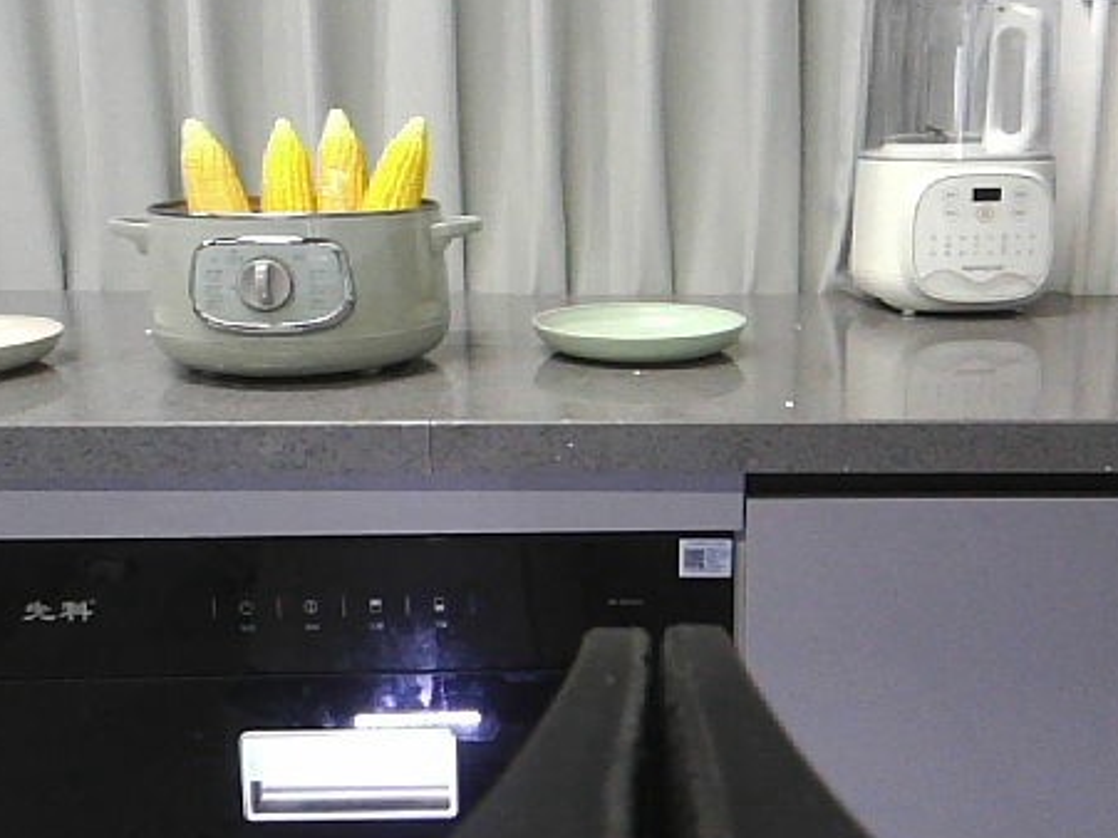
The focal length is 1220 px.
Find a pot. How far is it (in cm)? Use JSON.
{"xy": [259, 293], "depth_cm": 93.1}
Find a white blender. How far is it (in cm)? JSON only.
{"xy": [953, 189], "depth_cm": 126.8}
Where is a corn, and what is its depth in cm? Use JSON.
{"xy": [216, 189], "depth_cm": 105.4}
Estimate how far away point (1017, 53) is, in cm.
129.6
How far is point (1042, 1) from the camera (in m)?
1.28
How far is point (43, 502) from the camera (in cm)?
88.7
